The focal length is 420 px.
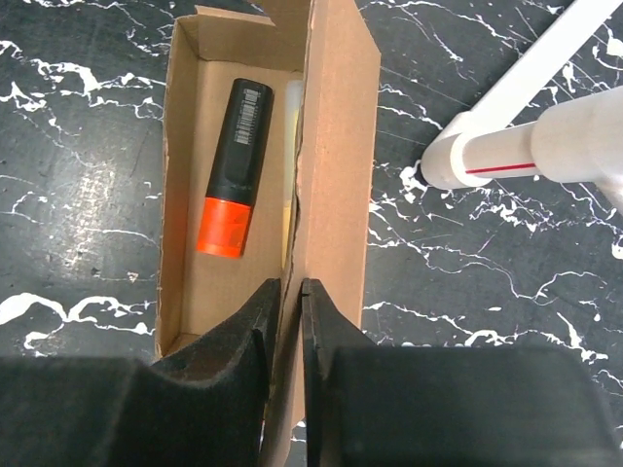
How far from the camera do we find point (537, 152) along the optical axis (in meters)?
0.176

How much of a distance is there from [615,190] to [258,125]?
0.585 feet

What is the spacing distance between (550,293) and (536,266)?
1.00 inches

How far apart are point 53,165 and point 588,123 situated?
26.3 cm

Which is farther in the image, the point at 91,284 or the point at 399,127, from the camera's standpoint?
the point at 399,127

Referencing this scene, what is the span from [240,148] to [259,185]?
0.026 m

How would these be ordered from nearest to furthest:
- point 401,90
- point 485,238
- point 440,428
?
1. point 440,428
2. point 401,90
3. point 485,238

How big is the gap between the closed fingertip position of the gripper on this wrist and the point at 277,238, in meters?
0.120

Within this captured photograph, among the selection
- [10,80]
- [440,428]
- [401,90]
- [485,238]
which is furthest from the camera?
[485,238]

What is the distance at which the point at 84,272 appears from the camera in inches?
9.71

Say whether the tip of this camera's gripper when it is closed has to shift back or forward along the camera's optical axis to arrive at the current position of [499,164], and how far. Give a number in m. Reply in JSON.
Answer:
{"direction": "forward", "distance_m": 0.059}

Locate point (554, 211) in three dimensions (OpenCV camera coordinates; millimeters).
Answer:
(185, -17, 319)

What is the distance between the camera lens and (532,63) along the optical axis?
0.926 ft

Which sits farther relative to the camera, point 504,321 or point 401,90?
point 504,321

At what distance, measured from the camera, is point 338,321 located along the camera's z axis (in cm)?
10.0

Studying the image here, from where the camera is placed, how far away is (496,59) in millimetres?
301

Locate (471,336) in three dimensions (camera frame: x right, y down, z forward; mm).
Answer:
(118, 75, 308)

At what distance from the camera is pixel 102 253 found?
0.815 ft

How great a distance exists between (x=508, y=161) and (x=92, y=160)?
226 millimetres

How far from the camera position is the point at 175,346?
0.253 meters

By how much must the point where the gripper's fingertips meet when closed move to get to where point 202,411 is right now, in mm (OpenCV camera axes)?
(-4, 1, -101)

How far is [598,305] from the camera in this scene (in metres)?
0.333

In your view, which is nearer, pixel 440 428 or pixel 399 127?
pixel 440 428

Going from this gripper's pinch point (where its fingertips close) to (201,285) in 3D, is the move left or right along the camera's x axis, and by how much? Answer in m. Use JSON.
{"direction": "left", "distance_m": 0.061}

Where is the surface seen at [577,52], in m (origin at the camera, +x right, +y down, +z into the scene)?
(0.201, -0.137, 0.316)

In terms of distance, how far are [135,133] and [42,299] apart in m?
0.110

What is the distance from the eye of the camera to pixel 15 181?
0.236 m
